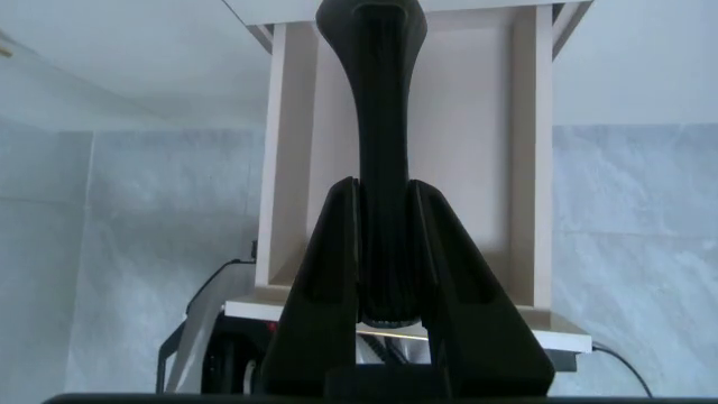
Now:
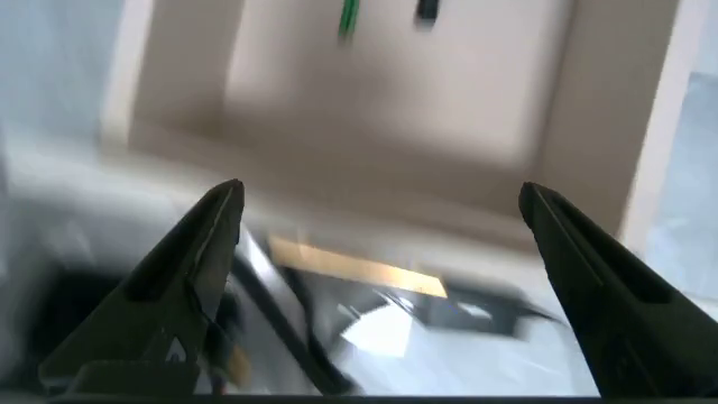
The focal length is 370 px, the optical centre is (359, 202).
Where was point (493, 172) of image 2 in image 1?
[487, 261]
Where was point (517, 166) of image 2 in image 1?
[504, 254]
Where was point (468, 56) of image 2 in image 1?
[454, 187]
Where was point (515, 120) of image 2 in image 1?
[496, 222]
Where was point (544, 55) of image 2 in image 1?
[506, 175]
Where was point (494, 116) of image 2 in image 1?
[480, 222]
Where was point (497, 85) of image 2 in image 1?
[478, 202]
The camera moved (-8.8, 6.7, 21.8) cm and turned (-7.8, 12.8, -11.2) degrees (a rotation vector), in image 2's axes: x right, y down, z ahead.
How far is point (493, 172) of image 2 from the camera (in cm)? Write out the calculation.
Match in image 1: (487, 261)
Lens distortion: small
Without the rotation = (487, 261) rotated by (7.8, -12.8, 11.2) degrees = (391, 223)
Disparity in x = 391 - 493 = -102 px
Pixels from centre = 391 - 359 = 32 px
Depth = (focal length · move right - pixels from centre · move ahead) / disparity = (370 · (-8.8) - 32 · 21.8) / (-102) = (-3256 - 697.6) / (-102) = -3953.6 / (-102) = 38.8 cm
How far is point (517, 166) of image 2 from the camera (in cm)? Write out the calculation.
Match in image 1: (504, 254)
Lens distortion: small
Without the rotation = (504, 254) rotated by (7.8, -12.8, 11.2) degrees = (407, 219)
Disparity in x = 407 - 517 = -110 px
Pixels from centre = 407 - 359 = 48 px
Depth = (focal length · move right - pixels from centre · move ahead) / disparity = (370 · (-8.8) - 48 · 21.8) / (-110) = (-3256 - 1046.4) / (-110) = -4302.4 / (-110) = 39.1 cm
